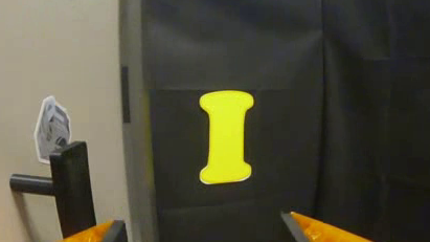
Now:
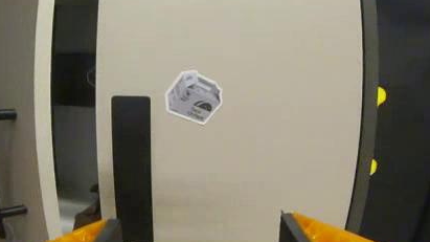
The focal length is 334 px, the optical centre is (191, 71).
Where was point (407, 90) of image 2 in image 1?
[279, 94]
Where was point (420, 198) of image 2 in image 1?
[307, 199]
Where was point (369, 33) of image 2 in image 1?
[128, 51]
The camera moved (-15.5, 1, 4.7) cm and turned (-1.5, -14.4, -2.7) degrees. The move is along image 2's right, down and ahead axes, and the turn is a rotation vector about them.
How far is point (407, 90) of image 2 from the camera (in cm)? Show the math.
Match in image 1: (279, 94)
Lens distortion: too large to triangulate
Depth ≈ 87.9 cm
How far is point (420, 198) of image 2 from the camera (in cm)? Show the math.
Match in image 1: (307, 199)
Lens distortion: too large to triangulate
Depth ≈ 86.3 cm
